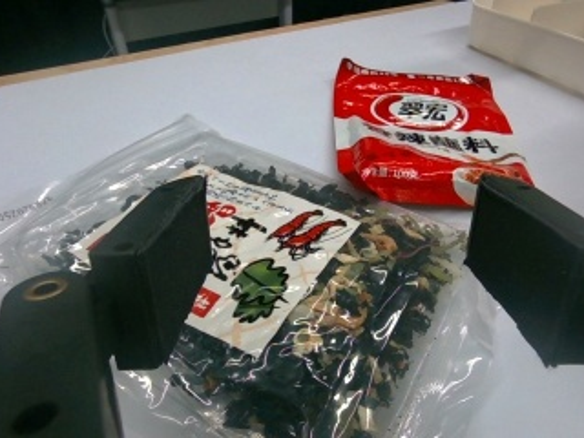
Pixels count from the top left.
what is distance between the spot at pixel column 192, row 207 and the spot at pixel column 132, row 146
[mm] A string stretched from the spot at pixel column 192, row 207 to the spot at pixel column 132, row 146 would measure 237 millimetres.
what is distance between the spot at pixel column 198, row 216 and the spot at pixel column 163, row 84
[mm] A string stretched from the spot at pixel column 198, row 216 to the spot at pixel column 163, row 84 would measure 340 millimetres.
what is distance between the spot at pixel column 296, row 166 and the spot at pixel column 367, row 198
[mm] A string stretched from the spot at pixel column 296, row 166 to the spot at pixel column 367, row 198 would measure 57 millimetres.
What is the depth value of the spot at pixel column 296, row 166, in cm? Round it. In this image, the depth of the spot at pixel column 296, row 166 is roughly 28 centimetres.
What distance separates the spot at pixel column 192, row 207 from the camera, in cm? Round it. The z-distance from the camera to the spot at pixel column 192, row 207 is 10 centimetres.
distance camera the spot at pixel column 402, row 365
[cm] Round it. The spot at pixel column 402, row 365 is at a depth of 17 centimetres.
